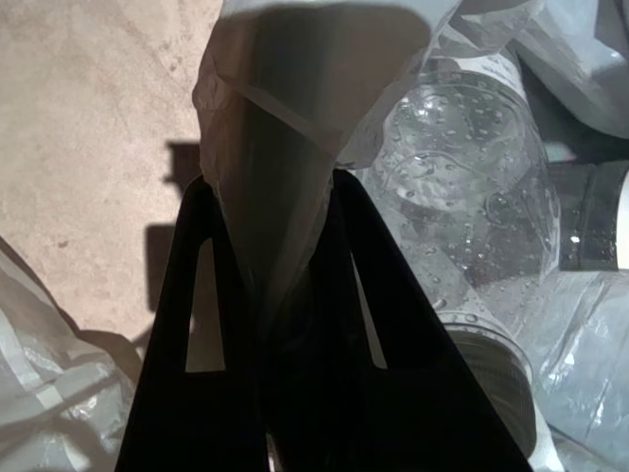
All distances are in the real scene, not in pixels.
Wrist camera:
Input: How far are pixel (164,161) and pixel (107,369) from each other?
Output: 124 millimetres
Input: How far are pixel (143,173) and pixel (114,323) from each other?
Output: 93 millimetres
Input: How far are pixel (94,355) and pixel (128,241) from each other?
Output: 74 millimetres
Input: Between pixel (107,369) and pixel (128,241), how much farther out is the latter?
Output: 47 millimetres
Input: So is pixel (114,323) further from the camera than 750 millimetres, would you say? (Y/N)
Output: N
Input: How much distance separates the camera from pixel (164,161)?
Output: 357 millimetres
